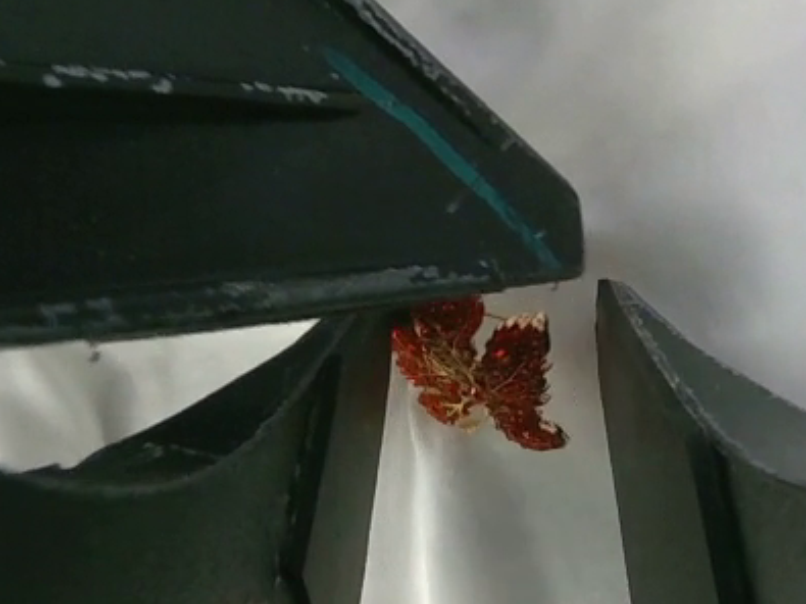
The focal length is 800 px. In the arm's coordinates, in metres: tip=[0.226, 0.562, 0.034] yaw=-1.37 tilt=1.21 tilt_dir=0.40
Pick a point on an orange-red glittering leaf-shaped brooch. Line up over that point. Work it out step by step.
Orange-red glittering leaf-shaped brooch: at (464, 382)
Spot straight below the gripper: (494, 301)
Gap right in the image ≈ -0.007 m
Gap up in the image ≈ -0.015 m
Image right, in the arm's axes = (cos(yaw), sin(yaw)) = (cos(-1.37), sin(-1.37)) = (0.199, -0.980)
Image up, in the arm's axes = (-sin(yaw), cos(yaw)) = (0.980, 0.199)
Move = gap right × image right + gap up × image up = -0.007 × (0.199, -0.980) + (-0.015) × (0.980, 0.199) = (-0.016, 0.004) m
Goal = tip + move = (0.226, 0.562) + (-0.016, 0.004) = (0.210, 0.566) m
Distance to move = √((-0.016)² + 0.004²) = 0.016 m
Already lined up (within 0.02 m)? 0.016 < 0.02, so yes
